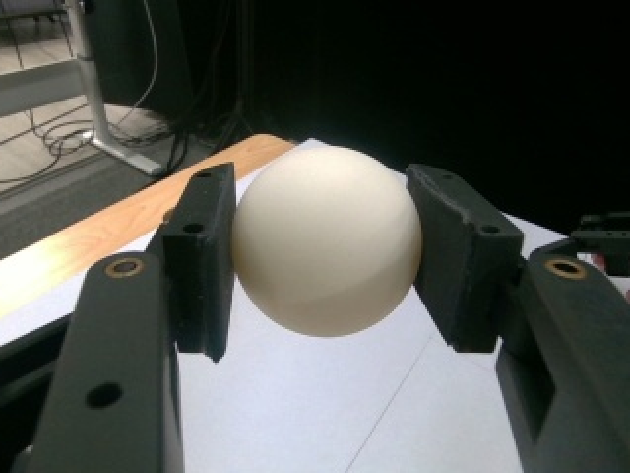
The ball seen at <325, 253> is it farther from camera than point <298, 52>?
No.
